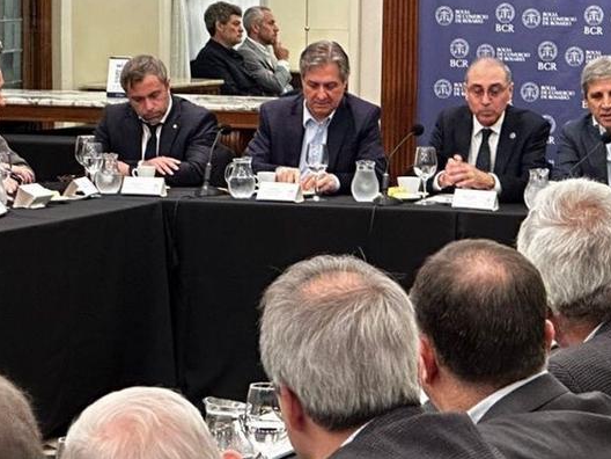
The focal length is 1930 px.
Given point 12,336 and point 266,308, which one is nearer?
point 266,308

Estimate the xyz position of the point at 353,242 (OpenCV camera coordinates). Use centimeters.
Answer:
(16, 4, 647)

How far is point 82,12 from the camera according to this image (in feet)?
34.3

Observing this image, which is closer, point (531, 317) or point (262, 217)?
point (531, 317)

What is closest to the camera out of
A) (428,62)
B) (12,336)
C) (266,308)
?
(266,308)

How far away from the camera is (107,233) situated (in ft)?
20.9

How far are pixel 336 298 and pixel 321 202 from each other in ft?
13.7

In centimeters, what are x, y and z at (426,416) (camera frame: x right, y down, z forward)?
(14, 22, 225)

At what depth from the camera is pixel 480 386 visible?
2.66 m

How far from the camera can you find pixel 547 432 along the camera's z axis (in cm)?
251

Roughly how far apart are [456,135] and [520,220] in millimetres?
975

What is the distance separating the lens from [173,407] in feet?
6.17

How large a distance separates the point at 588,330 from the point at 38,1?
7.51m

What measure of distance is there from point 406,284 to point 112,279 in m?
0.98

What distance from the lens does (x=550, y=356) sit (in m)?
3.05

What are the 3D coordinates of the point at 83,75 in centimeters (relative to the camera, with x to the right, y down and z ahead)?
(-121, -84, 1048)

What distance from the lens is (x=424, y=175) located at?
6608 millimetres

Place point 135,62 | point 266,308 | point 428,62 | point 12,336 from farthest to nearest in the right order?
point 428,62 → point 135,62 → point 12,336 → point 266,308

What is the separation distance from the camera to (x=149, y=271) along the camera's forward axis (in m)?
6.63

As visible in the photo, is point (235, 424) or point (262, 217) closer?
point (235, 424)

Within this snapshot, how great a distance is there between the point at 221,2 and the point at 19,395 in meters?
8.88

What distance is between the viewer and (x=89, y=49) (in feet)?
34.4

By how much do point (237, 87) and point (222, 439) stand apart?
764cm
